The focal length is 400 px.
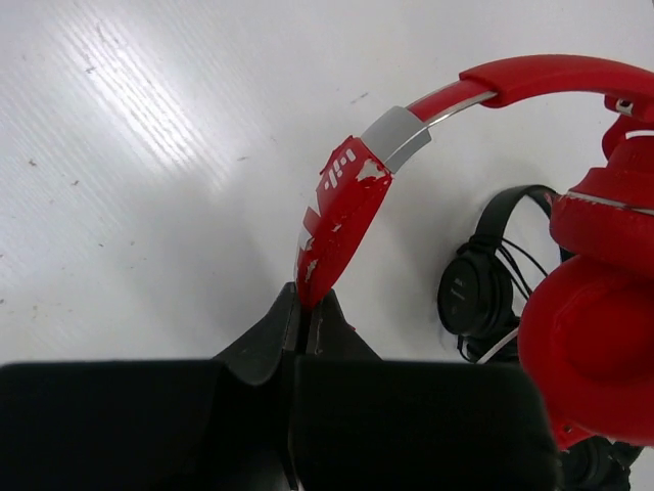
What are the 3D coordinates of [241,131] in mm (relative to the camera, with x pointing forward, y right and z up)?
(286, -61, 84)

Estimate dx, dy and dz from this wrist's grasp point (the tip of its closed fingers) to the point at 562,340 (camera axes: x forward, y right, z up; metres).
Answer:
(0.030, 0.112, -0.024)

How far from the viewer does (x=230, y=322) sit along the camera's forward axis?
0.306m

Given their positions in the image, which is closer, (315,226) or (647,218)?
(315,226)

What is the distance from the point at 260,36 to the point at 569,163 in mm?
316

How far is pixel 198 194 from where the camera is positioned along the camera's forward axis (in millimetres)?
283

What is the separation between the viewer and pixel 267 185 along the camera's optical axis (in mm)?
299

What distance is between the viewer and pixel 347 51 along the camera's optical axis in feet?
0.993

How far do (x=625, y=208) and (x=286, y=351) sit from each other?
0.133m

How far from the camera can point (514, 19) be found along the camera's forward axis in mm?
347

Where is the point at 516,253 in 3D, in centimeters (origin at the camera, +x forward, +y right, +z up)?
(39.0, 18.5, -0.4)

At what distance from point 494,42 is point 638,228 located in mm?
270

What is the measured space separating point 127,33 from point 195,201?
0.371ft

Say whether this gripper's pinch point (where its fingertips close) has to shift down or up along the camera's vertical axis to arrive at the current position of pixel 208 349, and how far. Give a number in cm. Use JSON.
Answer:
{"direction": "down", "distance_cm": 5.9}

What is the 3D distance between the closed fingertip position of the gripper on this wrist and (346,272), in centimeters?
18.3

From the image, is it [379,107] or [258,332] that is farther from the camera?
[379,107]

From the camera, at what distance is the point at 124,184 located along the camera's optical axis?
266 mm

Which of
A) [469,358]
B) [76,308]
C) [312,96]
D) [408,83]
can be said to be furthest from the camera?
[469,358]

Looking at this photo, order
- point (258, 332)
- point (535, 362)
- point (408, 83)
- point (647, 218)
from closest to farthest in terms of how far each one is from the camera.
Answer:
point (258, 332)
point (647, 218)
point (535, 362)
point (408, 83)

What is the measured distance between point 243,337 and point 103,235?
218mm

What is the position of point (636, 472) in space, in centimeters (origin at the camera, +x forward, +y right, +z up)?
(51.2, 39.8, -28.6)

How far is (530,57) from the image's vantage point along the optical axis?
0.366ft

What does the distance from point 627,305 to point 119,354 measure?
0.987ft

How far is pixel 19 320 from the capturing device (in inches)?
10.19

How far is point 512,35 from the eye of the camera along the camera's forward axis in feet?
1.145

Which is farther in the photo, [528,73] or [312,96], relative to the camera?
[312,96]

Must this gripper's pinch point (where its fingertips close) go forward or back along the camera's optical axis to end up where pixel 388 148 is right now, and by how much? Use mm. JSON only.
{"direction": "back", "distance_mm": 43}
